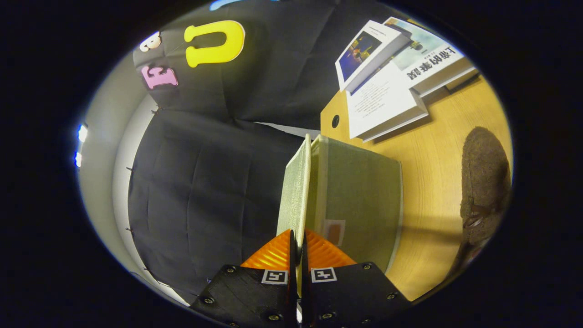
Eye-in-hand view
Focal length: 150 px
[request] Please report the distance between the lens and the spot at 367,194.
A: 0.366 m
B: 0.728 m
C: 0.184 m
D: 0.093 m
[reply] C: 0.184 m
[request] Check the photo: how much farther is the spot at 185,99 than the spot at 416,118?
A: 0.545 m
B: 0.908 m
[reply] A: 0.545 m
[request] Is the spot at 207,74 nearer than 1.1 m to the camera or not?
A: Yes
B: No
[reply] A: Yes
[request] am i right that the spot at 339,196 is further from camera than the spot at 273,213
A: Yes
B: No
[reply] B: No
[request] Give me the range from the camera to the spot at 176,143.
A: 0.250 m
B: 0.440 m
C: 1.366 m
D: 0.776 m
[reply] D: 0.776 m
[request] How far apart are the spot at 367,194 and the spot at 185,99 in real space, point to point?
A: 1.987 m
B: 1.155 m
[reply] B: 1.155 m
